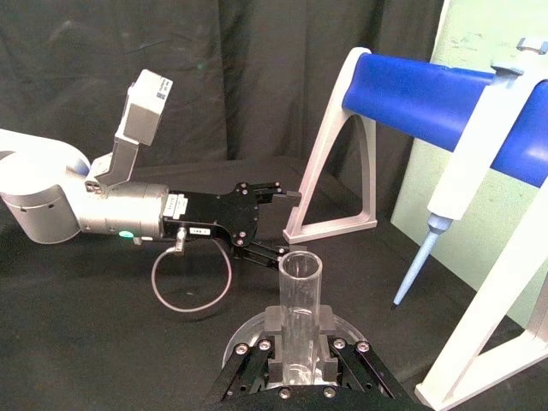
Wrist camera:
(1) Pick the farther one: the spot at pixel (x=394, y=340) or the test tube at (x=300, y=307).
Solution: the spot at pixel (x=394, y=340)
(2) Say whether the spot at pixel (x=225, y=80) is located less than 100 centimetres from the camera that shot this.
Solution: yes
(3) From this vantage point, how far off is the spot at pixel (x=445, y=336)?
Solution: ~38.3 centimetres
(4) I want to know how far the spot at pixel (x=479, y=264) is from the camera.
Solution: ~77.4 centimetres
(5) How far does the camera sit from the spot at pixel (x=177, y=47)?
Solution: ~65.7 centimetres
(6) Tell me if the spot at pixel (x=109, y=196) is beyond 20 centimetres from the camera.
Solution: yes
